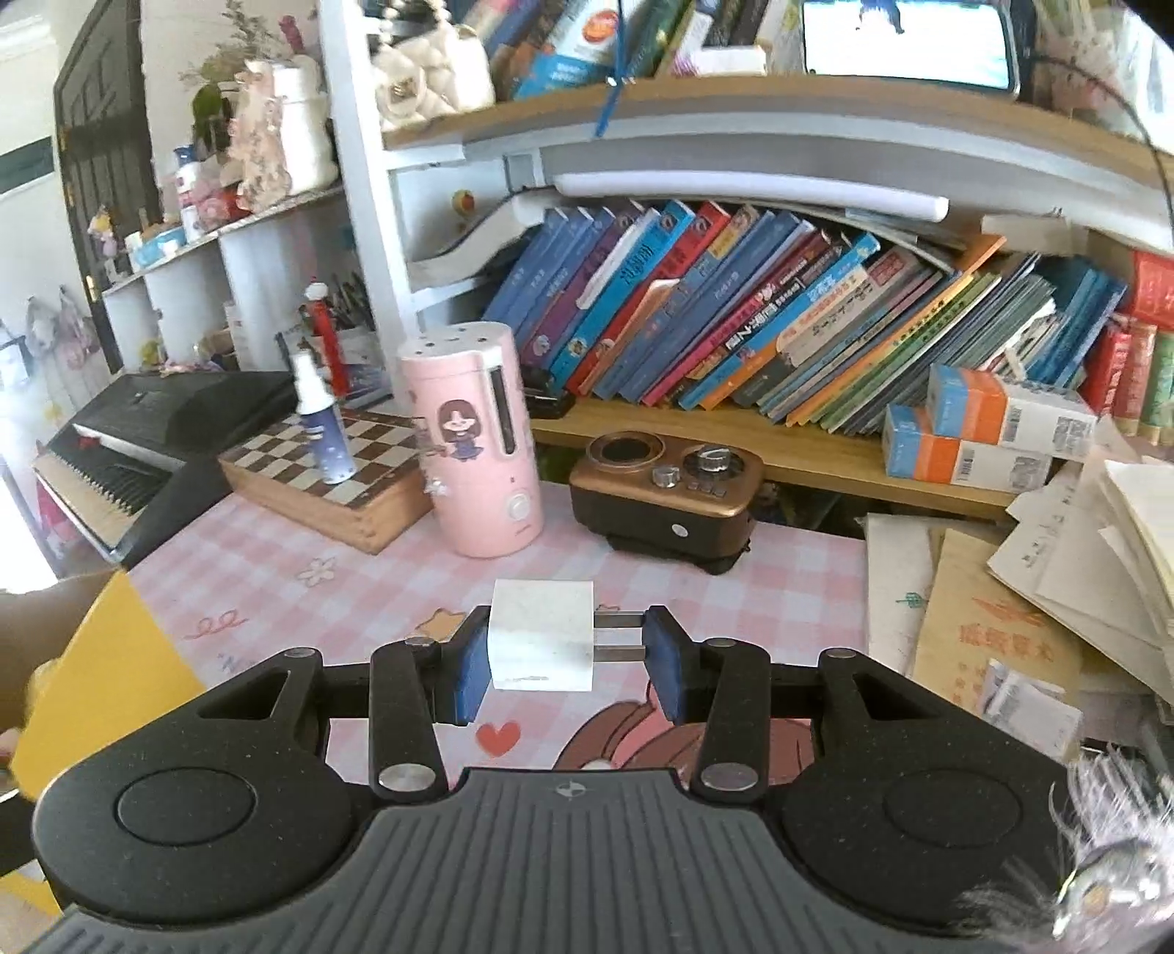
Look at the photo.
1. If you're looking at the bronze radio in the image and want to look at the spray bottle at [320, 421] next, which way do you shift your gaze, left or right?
Left.
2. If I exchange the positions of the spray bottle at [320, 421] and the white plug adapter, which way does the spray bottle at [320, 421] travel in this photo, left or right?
Right.
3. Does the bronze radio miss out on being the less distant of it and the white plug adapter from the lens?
Yes.
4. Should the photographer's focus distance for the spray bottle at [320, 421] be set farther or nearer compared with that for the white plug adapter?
Farther.
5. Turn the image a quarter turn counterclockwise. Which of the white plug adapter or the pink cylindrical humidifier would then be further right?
The white plug adapter.
